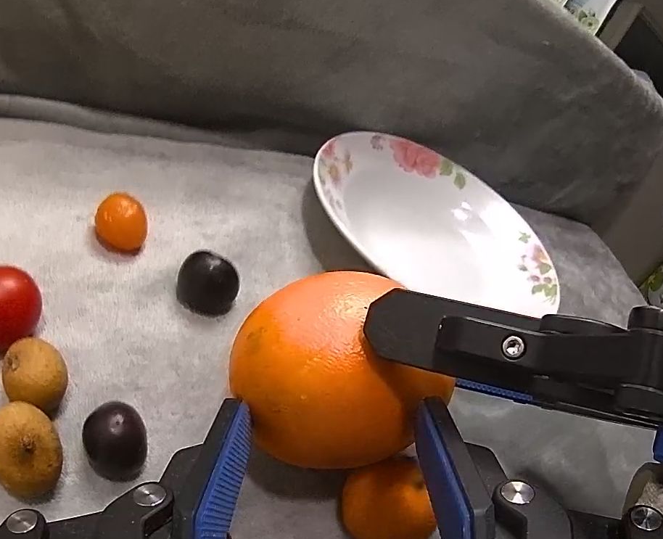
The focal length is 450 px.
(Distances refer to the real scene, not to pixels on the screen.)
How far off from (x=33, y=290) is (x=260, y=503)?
0.374 feet

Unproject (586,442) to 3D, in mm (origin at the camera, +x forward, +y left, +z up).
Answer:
(223, -154, -102)

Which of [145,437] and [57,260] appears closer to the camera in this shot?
[145,437]

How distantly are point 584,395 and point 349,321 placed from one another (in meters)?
0.066

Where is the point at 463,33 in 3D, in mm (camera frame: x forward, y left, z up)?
(273, -92, 167)

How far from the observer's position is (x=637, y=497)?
10.8 cm

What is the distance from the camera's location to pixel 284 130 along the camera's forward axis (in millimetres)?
307

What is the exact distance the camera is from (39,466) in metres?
0.100

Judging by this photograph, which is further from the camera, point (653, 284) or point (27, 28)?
point (653, 284)

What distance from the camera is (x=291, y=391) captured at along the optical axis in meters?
0.117

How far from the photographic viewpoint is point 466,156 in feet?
1.213

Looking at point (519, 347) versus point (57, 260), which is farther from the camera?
point (57, 260)

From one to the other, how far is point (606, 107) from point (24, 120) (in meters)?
0.494

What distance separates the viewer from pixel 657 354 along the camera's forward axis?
0.061 m

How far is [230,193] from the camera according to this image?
0.827 feet

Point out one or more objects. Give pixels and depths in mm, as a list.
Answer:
- tomato (0,307): 125 mm
- small mandarin (390,505): 130 mm
- flowered white plate (437,225): 312 mm
- large orange (321,371): 117 mm
- kumquat (120,222): 185 mm

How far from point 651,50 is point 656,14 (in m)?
0.186

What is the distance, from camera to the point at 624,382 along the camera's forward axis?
0.213ft
